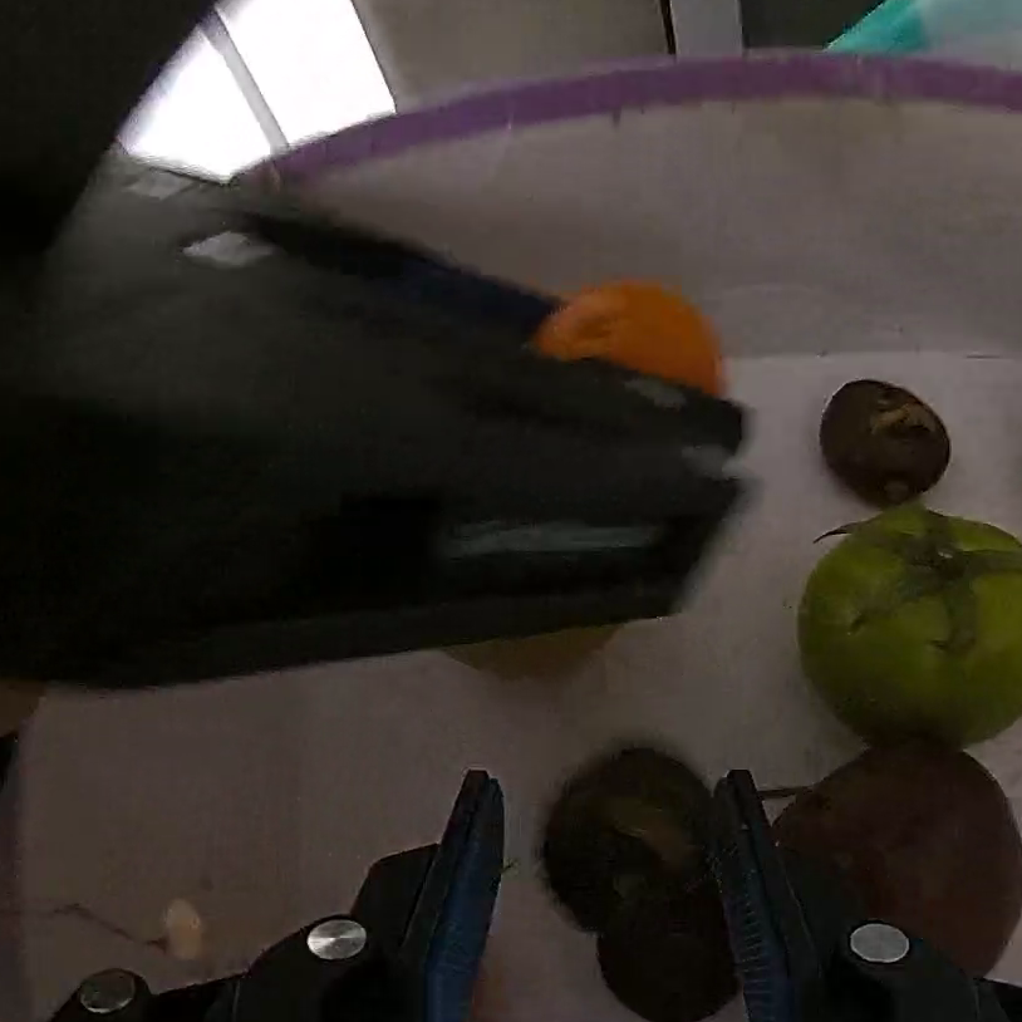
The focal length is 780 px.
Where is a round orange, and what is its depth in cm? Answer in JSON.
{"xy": [633, 325], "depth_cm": 14.2}
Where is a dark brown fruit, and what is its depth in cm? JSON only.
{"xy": [884, 438], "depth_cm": 21.7}
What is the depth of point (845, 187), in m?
0.199
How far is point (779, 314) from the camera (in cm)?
24.7
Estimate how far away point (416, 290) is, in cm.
13.0
